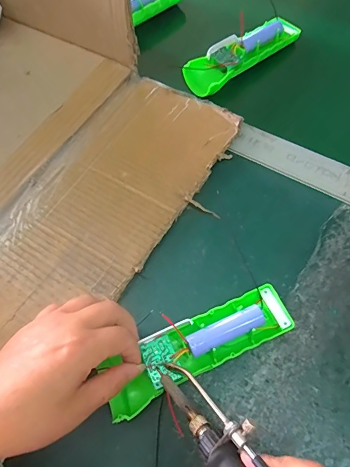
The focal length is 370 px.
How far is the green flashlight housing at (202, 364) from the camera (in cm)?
29.5
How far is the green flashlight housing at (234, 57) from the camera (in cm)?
44.6
